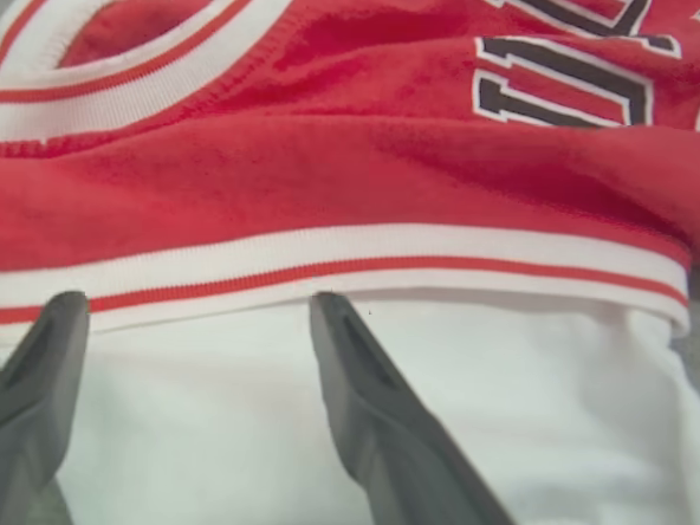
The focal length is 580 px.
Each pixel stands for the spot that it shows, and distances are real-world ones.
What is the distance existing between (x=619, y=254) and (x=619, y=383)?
0.03 meters

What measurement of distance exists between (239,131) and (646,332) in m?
0.10

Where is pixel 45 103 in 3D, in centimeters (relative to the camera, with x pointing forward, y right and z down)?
(14.1, -8.0, -4.3)

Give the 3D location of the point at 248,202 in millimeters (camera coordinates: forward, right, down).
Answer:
(137, -24, -15)

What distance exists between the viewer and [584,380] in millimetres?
136

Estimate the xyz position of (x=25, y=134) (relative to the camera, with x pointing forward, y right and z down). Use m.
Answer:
(0.139, -0.085, -0.035)

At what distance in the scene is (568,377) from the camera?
136mm

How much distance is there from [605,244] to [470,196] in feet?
0.10

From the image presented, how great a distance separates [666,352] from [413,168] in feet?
0.21

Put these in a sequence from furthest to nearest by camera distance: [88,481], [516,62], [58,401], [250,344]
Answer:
[516,62]
[250,344]
[88,481]
[58,401]

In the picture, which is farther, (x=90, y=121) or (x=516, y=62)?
(x=516, y=62)

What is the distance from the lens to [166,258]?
12.9cm

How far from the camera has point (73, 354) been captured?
8.2 cm

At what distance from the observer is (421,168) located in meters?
0.14

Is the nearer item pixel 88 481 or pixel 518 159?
pixel 88 481

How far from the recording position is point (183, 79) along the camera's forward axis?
0.513 ft

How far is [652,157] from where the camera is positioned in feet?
0.48

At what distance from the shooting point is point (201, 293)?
129 mm

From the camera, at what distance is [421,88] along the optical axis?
0.17 meters

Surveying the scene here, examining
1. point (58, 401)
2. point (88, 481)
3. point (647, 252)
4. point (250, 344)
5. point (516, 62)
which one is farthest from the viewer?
point (516, 62)

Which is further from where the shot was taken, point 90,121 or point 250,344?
point 90,121

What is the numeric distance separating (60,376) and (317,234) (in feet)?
0.25

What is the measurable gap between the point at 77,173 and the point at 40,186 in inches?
0.39
